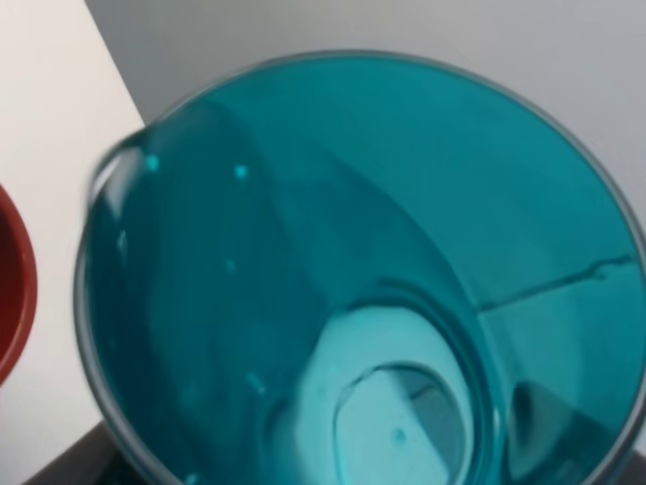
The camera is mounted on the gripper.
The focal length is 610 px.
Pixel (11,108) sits 27.2 centimetres from the camera.
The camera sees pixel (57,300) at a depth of 26.5 centimetres.
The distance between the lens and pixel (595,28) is 35.2 centimetres.
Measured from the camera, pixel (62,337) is 26.2 centimetres away.
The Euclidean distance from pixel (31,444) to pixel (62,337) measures 4.3 centimetres.
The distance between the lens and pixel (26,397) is 24.4 centimetres.
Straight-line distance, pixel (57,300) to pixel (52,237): 2.8 centimetres.
